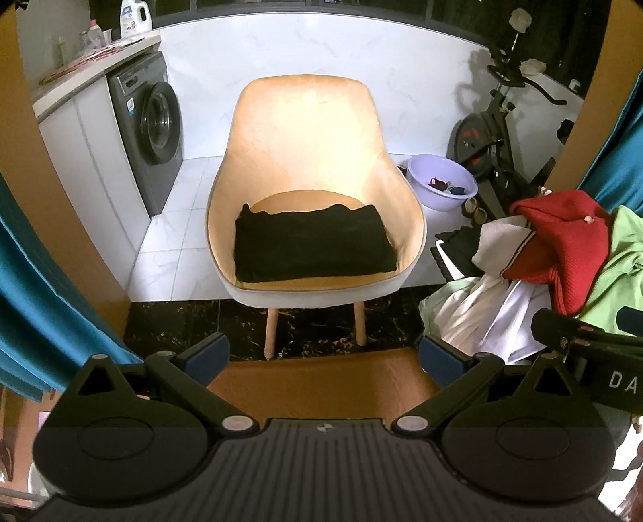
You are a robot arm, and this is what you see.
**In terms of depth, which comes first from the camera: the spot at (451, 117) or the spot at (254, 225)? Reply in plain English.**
In the comparison between the spot at (451, 117) and the spot at (254, 225), the closer to the camera is the spot at (254, 225).

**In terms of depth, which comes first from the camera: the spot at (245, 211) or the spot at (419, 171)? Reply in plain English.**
In the comparison between the spot at (245, 211) and the spot at (419, 171), the closer to the camera is the spot at (245, 211).

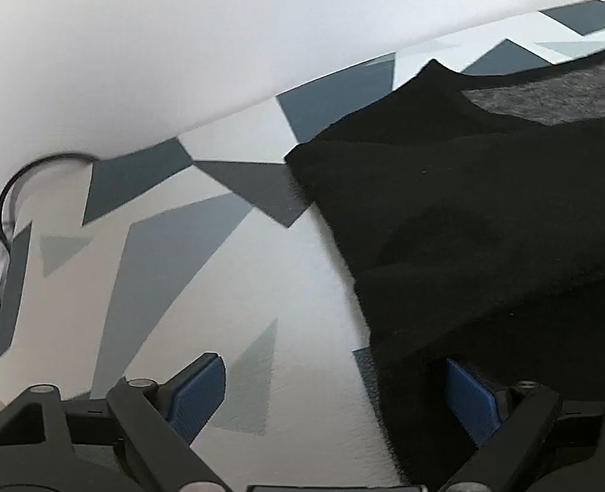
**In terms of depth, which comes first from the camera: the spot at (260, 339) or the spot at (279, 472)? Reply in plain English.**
In the comparison between the spot at (260, 339) and the spot at (279, 472), the closer to the camera is the spot at (279, 472).

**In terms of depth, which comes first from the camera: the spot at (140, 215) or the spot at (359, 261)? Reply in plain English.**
In the comparison between the spot at (140, 215) and the spot at (359, 261), the closer to the camera is the spot at (359, 261).

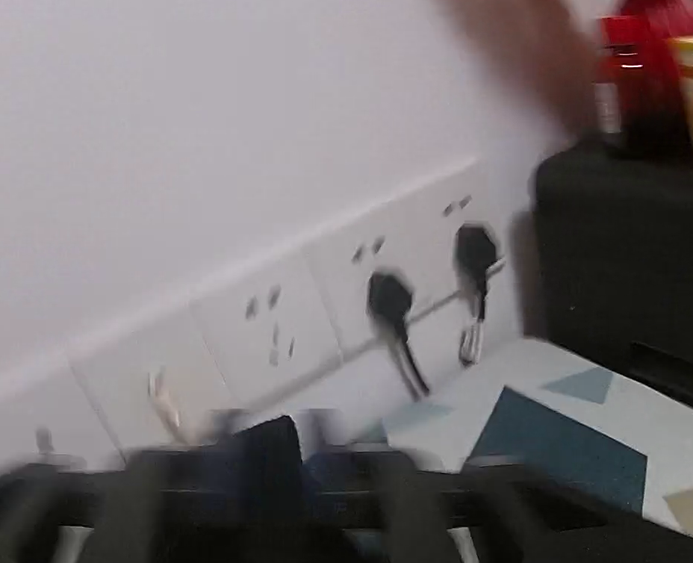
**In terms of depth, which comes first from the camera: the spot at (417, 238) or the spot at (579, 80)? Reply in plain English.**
In the comparison between the spot at (417, 238) and the spot at (579, 80), the closer to the camera is the spot at (417, 238).

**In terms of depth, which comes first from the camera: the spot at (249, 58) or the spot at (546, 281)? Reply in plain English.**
In the comparison between the spot at (249, 58) and the spot at (546, 281), the closer to the camera is the spot at (249, 58).

